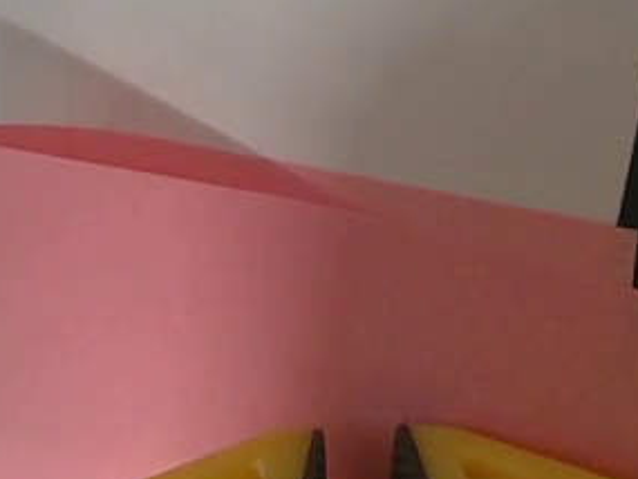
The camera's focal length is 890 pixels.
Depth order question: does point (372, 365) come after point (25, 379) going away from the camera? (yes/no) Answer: No
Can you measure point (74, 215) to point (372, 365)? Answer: 4.3 centimetres
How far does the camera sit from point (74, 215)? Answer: 11.1 centimetres
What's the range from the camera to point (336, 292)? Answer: 9.4 centimetres
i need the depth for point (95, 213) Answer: 10.9 centimetres
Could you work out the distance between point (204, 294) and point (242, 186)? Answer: 1.4 centimetres
